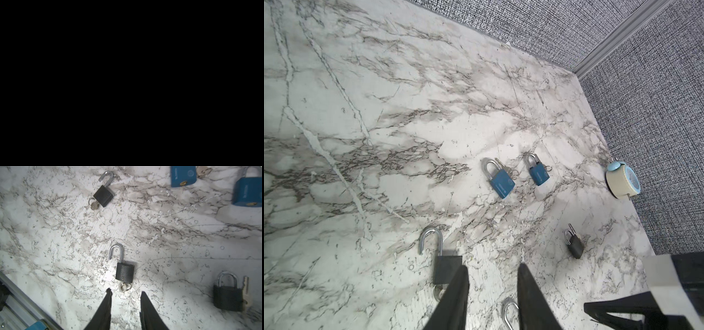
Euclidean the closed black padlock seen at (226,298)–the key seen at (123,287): 15.0 centimeters
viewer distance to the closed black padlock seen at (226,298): 12.8 centimeters
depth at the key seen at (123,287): 16.2 centimeters
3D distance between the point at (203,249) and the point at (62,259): 27.0 centimeters
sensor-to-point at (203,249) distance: 14.7 centimeters
